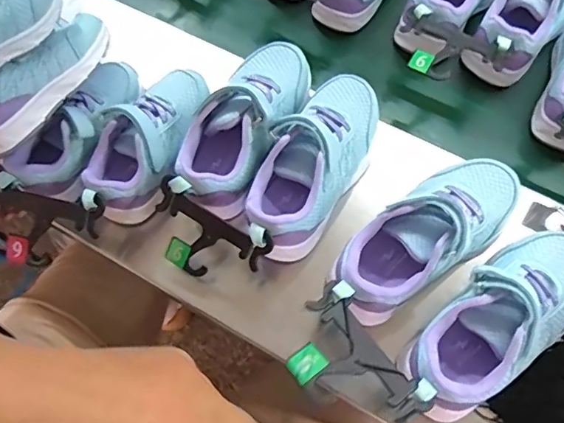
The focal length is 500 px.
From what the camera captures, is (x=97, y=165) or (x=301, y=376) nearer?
(x=301, y=376)

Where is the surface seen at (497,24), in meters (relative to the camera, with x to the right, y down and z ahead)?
(0.203, -0.176, 0.465)

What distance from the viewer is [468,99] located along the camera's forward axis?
1.768ft

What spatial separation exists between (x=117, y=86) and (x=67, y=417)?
35.4 cm

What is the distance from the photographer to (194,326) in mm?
1137

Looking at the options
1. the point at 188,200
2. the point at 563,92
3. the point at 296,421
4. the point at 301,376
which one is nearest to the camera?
the point at 301,376

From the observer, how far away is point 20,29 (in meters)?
0.38

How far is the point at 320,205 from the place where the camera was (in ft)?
1.31

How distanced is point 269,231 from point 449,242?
0.13 m

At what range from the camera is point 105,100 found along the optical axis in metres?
0.46

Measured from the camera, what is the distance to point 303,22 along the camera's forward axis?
568mm

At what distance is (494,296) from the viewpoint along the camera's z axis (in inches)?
13.60

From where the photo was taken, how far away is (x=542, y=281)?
369mm

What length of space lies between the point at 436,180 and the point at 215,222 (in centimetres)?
18.7

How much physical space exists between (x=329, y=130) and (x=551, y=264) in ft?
0.65

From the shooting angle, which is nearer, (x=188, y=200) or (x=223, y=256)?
(x=188, y=200)

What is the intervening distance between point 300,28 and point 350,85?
0.531 feet

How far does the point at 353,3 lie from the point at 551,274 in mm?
325

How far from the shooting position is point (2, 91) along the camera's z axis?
1.255 feet

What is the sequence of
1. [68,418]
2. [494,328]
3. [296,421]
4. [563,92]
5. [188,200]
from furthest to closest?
[296,421] > [563,92] > [188,200] > [494,328] > [68,418]

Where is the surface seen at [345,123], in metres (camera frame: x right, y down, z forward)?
(0.054, -0.076, 0.426)

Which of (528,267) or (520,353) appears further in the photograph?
(528,267)

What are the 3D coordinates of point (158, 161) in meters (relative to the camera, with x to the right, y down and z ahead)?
(-0.107, -0.043, 0.428)
